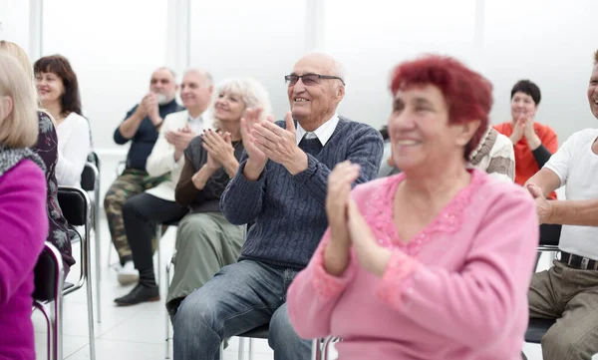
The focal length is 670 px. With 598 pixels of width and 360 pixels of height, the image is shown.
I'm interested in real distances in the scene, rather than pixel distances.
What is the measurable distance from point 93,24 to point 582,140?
17.2 feet

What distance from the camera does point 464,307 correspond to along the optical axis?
1.06 m

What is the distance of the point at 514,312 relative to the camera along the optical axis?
109 centimetres

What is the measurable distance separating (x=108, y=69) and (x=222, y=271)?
4746mm

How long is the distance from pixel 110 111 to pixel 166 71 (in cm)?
164

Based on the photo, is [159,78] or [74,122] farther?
[159,78]

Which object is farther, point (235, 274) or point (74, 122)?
point (74, 122)

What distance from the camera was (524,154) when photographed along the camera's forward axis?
3.63 meters

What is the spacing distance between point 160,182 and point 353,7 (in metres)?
2.70

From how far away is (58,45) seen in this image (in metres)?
6.39

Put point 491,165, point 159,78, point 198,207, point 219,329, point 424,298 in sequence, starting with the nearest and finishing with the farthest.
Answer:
point 424,298
point 219,329
point 491,165
point 198,207
point 159,78

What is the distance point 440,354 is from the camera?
1.15m

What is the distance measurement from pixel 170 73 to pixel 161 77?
0.30 feet

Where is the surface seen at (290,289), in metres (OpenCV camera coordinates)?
(-0.02, 0.21, 1.31)

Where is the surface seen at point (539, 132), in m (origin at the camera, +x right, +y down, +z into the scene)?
(1.38, -0.27, 3.85)

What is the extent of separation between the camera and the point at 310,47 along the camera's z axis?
5809 millimetres

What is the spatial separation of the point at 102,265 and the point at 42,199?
2856mm

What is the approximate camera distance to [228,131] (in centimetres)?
298

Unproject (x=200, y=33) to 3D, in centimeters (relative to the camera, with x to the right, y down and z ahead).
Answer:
(-89, -133, 611)

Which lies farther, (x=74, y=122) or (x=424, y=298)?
(x=74, y=122)

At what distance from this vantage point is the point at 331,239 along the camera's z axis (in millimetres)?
1189

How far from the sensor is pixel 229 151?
8.70ft

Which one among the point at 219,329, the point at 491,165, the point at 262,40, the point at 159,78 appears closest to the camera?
the point at 219,329
